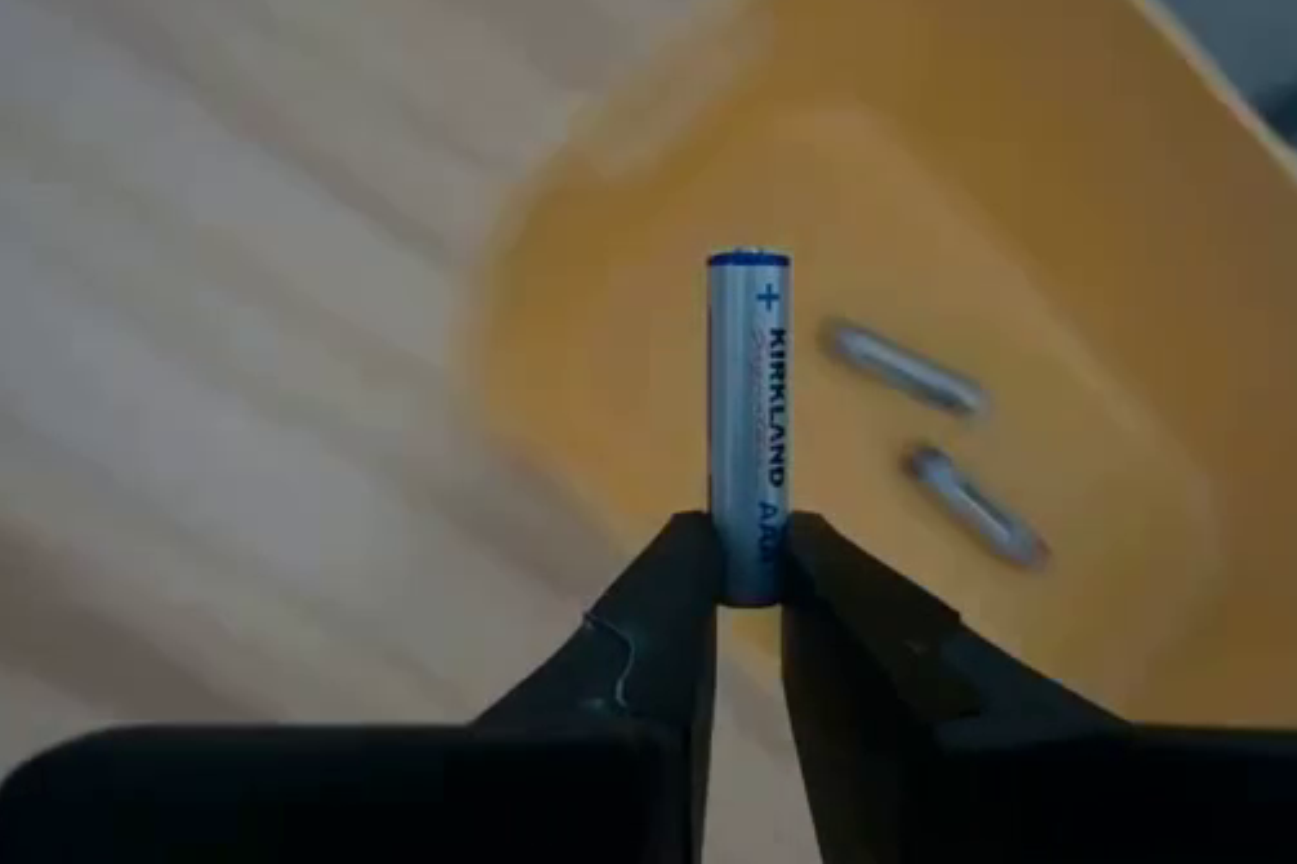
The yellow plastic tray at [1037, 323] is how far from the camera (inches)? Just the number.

9.2

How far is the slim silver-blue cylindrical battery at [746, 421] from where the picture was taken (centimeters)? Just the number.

9.7

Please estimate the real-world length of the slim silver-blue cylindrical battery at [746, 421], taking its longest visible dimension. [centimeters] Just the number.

4.1

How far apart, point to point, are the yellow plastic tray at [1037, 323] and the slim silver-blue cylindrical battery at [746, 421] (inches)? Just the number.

6.6

